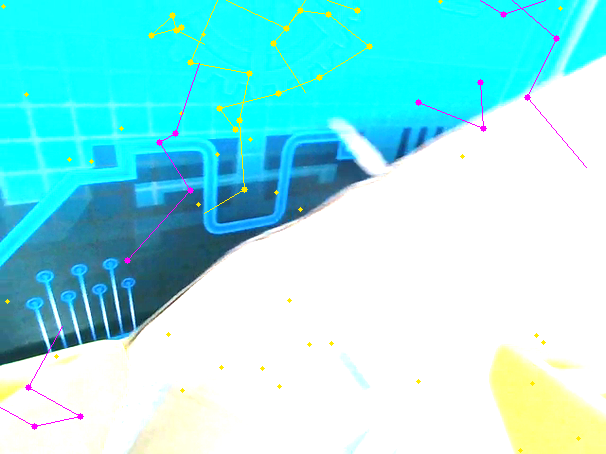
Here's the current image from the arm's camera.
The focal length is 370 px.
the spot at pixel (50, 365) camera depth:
3 in
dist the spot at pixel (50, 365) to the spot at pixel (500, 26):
30 in
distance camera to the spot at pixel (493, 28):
24 in
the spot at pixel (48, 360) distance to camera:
3 in
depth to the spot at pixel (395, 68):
22 in
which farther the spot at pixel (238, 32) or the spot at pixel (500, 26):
the spot at pixel (500, 26)
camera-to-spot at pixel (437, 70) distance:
24 in
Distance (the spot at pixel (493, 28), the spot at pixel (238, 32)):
18 in
